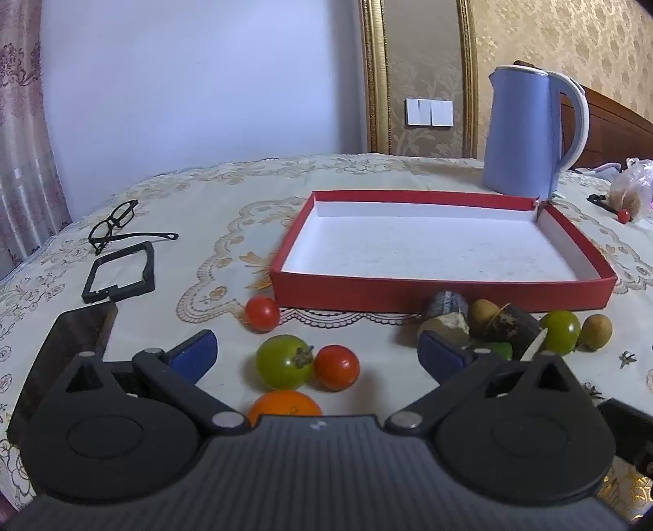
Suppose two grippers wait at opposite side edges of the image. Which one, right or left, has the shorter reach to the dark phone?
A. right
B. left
B.
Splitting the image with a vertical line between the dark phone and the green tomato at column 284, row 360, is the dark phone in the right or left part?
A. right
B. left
B.
